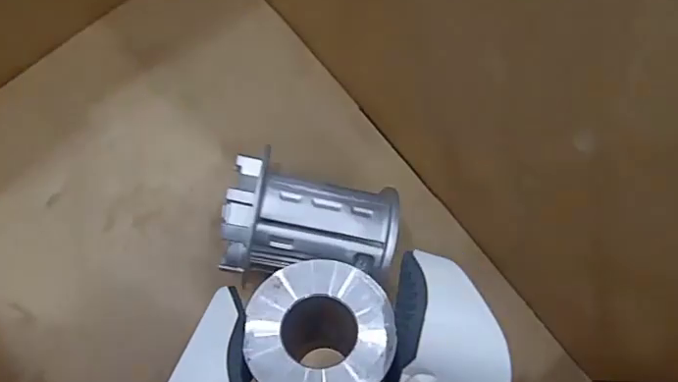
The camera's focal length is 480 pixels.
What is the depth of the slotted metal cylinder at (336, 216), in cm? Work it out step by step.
True size ≈ 6.5 cm
Edge pixels: (222, 209), (399, 220)
Apparent size = √((399 − 222)² + (220 − 209)²) = 177 px
Distance from the camera = focal length × true size / apparent size = 480 × 6.5 / 177 = 17.6 cm
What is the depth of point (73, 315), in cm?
20.8
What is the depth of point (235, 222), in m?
0.17
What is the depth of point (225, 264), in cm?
18.0
